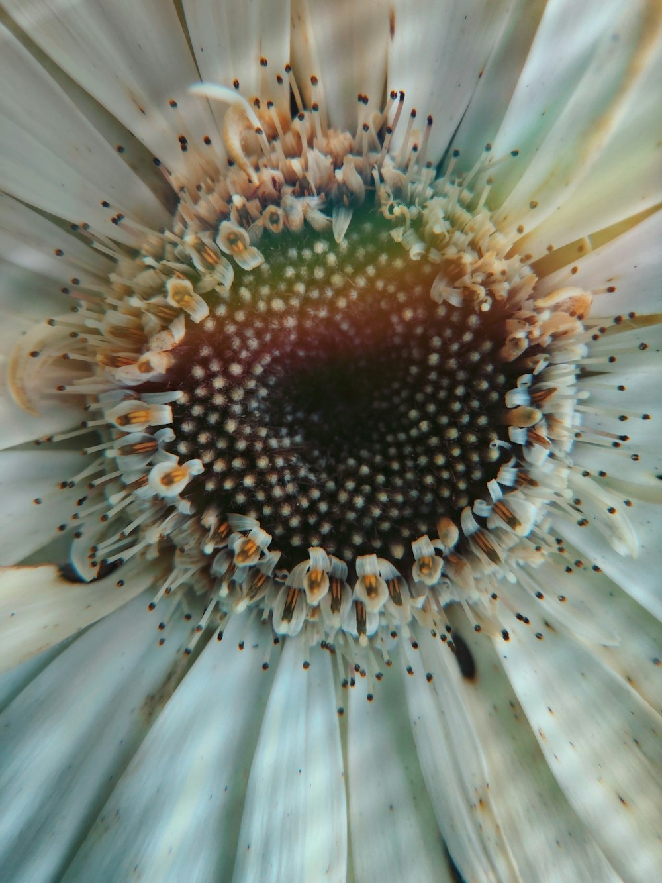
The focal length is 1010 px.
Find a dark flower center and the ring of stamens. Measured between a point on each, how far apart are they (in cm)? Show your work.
Dark flower center: at (340, 398), depth ≈ 6.1 cm
Ring of stamens: at (330, 385), depth ≈ 6.0 cm
Offset in the image plane ≈ 0.1 cm
Depth offset = 6.1 - 6.0 = 0.1 cm
Total distance = sqrt(offset in the image plane^2 + depth offset^2) = sqrt(0.1^2 + 0.1^2) = 0.1 cm
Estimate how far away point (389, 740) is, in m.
0.07
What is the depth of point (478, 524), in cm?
6.3
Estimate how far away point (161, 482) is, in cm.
6.0
